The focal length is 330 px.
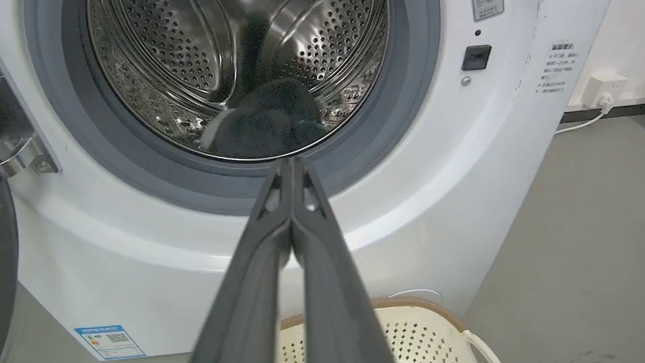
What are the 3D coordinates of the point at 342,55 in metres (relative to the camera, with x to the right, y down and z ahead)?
(0.036, -0.260, 0.667)

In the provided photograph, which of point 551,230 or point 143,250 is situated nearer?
point 143,250

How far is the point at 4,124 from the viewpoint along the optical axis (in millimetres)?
256

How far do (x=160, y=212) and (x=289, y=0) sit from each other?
44.5 centimetres

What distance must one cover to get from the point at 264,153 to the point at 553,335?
0.576 metres

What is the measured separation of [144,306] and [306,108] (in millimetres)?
371

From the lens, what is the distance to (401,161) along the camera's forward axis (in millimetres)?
362

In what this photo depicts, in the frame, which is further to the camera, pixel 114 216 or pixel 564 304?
pixel 564 304

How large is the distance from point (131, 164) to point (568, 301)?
0.753 meters

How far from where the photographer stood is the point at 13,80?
240mm

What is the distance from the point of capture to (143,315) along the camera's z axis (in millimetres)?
450

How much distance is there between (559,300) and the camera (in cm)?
64.4

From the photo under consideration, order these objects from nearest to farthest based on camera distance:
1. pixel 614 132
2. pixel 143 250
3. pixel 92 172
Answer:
pixel 92 172, pixel 143 250, pixel 614 132

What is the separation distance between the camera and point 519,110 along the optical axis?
316 mm

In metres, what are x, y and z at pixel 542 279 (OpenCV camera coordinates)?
(0.418, 0.187, 0.677)

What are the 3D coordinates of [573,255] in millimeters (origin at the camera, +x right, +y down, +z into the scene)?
(510, 151, 717)

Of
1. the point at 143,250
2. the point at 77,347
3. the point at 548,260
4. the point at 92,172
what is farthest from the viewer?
the point at 548,260

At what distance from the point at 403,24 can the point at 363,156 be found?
0.133 m

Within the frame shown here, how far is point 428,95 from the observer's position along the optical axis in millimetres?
318

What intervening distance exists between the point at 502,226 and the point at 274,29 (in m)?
0.503

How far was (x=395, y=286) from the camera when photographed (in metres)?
0.487

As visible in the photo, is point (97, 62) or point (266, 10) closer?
point (97, 62)

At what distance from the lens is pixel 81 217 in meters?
0.339
